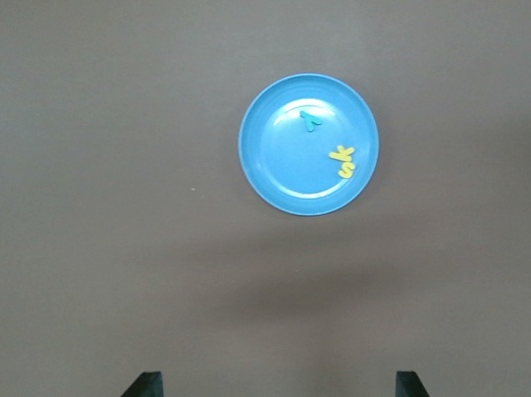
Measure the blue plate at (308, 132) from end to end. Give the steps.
Real size ~ 19.7 cm
Edge pixels: (308, 74), (308, 215)
Size in the image = 215 - 74 = 141 px
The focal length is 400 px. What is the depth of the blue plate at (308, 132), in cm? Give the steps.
Distance = focal length * real size / size in the image = 400 * 19.7 / 141 = 55.9 cm
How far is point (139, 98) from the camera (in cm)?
56.0
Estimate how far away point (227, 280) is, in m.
0.629
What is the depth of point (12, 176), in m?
0.581
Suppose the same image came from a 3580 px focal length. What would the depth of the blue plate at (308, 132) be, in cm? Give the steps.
Distance = focal length * real size / size in the image = 3580 * 19.7 / 141 = 500.2 cm
